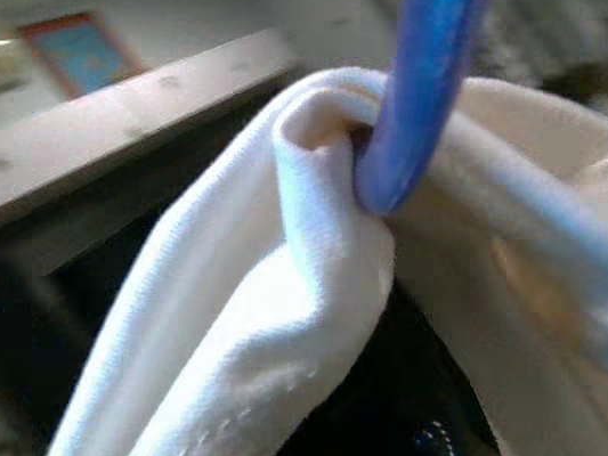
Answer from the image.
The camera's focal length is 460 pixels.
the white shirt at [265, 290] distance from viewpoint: 6 cm
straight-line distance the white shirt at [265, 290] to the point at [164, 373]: 2 cm
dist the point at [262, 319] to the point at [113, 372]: 3 cm
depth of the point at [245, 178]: 7 cm
